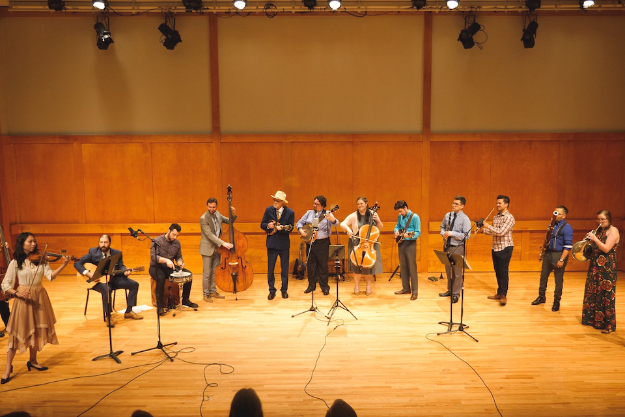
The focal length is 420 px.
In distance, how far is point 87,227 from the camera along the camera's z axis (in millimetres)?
7949

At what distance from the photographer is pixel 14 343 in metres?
4.11

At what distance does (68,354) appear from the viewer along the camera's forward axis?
4.70 meters

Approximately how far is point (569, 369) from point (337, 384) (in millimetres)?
2403

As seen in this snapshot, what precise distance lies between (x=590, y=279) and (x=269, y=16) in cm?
669

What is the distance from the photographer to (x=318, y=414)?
349 cm

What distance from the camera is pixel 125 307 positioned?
629 cm

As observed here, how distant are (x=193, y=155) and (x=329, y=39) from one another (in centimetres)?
339

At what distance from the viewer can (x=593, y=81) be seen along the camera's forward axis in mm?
7941

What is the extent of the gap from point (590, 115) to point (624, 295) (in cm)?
347

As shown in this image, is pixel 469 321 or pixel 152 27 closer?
pixel 469 321

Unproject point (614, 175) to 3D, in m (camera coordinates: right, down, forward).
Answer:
(5.80, -0.63, 8.00)

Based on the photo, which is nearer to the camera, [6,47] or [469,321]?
[469,321]

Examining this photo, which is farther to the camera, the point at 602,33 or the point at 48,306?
the point at 602,33

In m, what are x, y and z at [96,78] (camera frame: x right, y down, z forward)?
(-4.06, -2.45, 7.85)

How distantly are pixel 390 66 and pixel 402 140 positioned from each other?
1420mm

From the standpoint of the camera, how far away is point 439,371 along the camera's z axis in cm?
420

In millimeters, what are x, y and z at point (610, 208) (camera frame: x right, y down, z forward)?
(5730, -6, 8023)

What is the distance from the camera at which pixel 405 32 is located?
25.7ft

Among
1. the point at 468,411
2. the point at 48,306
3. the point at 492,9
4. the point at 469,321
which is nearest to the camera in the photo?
the point at 468,411

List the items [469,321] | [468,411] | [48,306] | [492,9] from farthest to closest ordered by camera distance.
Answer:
[492,9], [469,321], [48,306], [468,411]

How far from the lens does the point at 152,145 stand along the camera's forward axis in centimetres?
795

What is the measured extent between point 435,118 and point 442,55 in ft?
3.82
